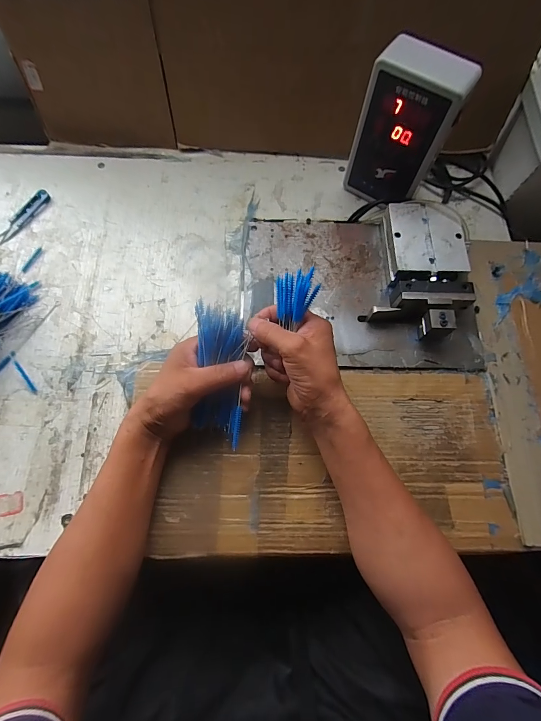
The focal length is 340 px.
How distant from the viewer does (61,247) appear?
0.496 meters

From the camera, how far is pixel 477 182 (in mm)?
552

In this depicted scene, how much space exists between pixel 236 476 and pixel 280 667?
9.57 inches

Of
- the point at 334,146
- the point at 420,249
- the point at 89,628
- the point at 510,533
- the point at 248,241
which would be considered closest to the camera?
the point at 89,628

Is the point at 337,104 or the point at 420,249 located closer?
the point at 420,249

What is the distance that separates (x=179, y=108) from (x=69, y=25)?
166 millimetres

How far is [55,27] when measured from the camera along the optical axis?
1.540 ft

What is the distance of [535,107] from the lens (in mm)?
473

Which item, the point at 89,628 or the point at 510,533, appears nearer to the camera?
the point at 89,628

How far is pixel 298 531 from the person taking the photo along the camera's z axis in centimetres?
37.5

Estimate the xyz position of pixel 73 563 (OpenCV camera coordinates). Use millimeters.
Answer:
(-178, 183, 303)

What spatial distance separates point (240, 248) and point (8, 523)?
0.445 m

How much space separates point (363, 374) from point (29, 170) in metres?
0.615

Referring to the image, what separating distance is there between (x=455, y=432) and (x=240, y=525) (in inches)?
11.06

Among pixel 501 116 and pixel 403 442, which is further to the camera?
pixel 501 116

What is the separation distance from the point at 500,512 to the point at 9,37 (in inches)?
35.81

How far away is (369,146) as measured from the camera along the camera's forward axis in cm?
46.4

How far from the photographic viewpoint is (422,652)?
300 mm

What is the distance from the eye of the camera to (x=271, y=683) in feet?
1.300

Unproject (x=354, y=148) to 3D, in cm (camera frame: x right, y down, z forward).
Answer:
(12.0, -30.2, 48.0)

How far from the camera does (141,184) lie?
0.545m

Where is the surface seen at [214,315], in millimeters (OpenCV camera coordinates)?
(-59, -47, 355)

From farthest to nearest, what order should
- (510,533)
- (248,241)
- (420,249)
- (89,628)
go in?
1. (248,241)
2. (420,249)
3. (510,533)
4. (89,628)
